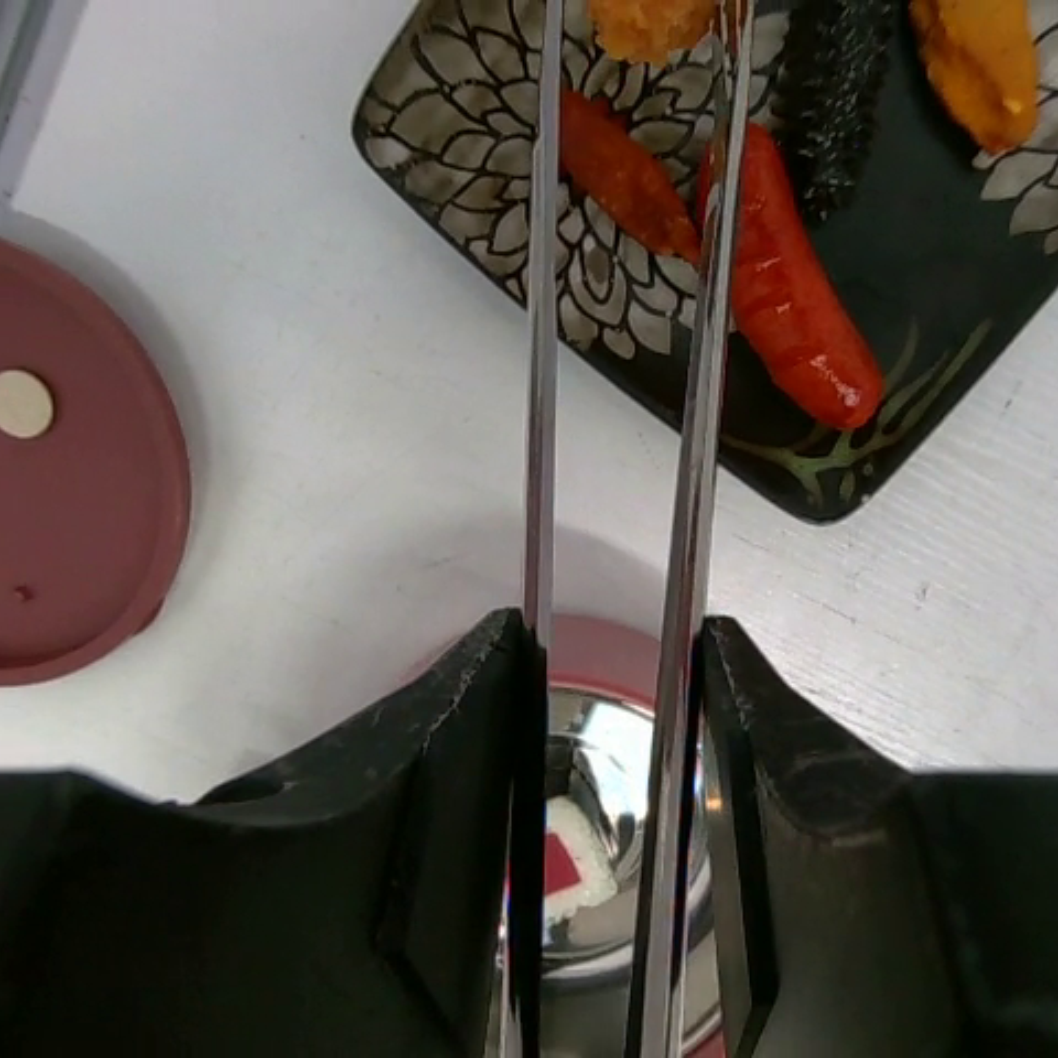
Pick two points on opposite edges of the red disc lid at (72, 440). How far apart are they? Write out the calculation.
Physical size ≈ 12.4 cm
Edges: (72, 281), (72, 671)
Size in pixels = 671 − 281 = 390 px
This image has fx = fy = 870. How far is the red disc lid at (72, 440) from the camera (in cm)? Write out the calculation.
Distance = focal length × physical size / size in pixels = 870 × 12.4 / 390 = 27.7 cm
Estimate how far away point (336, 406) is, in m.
0.283
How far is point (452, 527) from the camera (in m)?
0.291
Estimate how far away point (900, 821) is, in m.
0.040
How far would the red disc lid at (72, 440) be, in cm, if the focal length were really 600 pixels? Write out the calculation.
Distance = focal length × physical size / size in pixels = 600 × 12.4 / 390 = 19.1 cm
